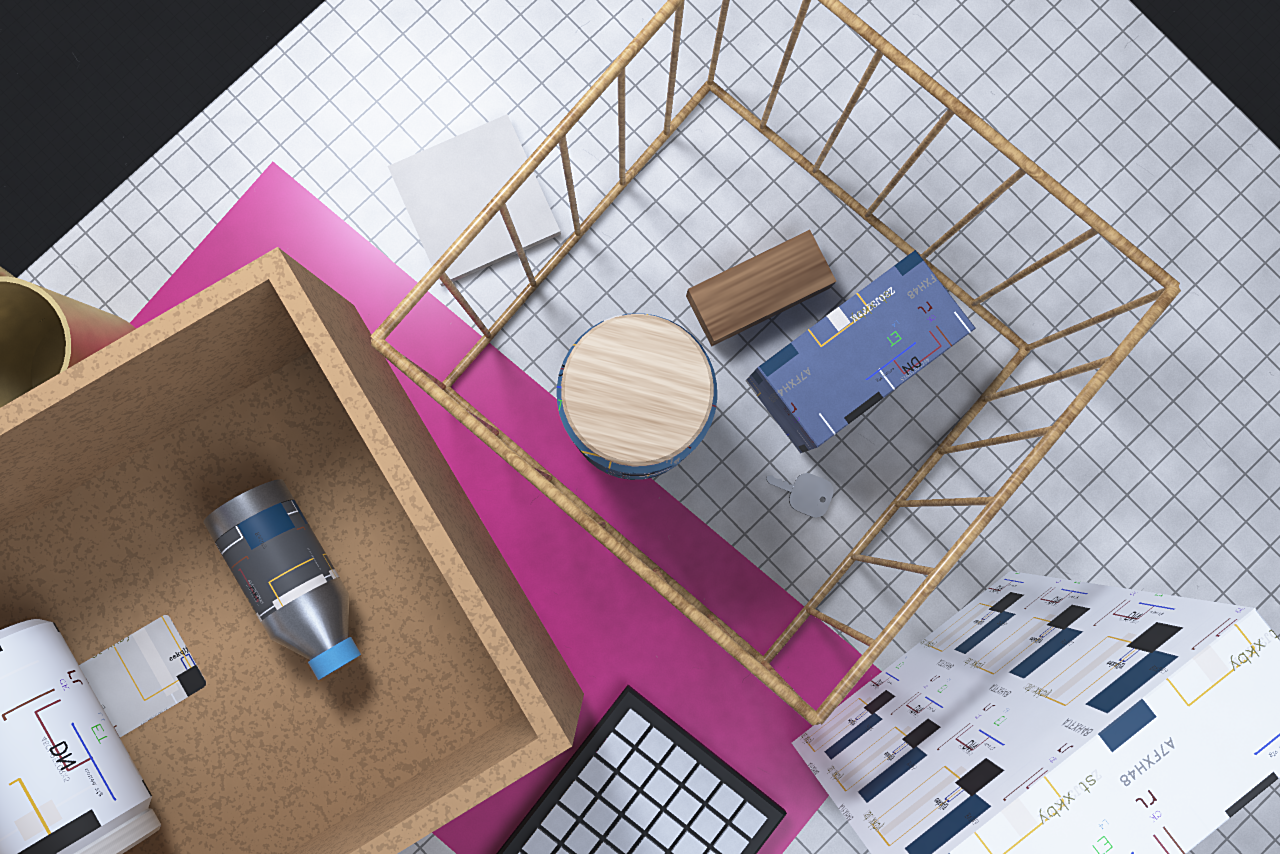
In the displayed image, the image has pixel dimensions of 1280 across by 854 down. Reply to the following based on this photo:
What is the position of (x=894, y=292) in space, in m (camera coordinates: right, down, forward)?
(0.156, -0.082, 0.704)

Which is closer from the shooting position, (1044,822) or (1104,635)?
(1044,822)

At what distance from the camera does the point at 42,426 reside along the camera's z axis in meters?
0.61

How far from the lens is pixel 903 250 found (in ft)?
2.54

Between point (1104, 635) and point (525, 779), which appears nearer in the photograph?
point (1104, 635)

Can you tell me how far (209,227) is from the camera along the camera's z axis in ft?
2.54

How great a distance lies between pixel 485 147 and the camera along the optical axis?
0.77 metres

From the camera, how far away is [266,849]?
29.19 inches

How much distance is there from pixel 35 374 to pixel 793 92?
541 millimetres

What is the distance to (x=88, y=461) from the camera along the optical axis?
2.356ft

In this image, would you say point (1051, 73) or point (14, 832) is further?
point (1051, 73)

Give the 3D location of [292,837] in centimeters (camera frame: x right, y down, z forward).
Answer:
(-22.4, 26.5, 74.2)

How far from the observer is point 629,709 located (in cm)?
74.0

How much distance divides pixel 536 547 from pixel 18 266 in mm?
953

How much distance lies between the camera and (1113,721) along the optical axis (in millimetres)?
462

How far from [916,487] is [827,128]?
0.25m

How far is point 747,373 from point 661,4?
10.28 inches
